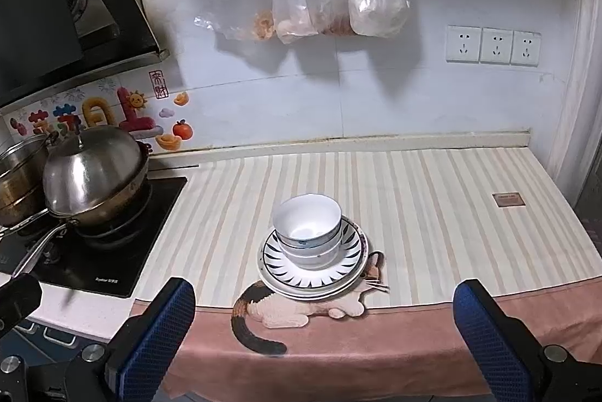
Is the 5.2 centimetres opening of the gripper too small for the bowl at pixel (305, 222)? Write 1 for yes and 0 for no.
1
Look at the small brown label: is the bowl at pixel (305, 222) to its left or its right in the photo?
Left
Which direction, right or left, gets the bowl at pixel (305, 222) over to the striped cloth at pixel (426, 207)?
Right
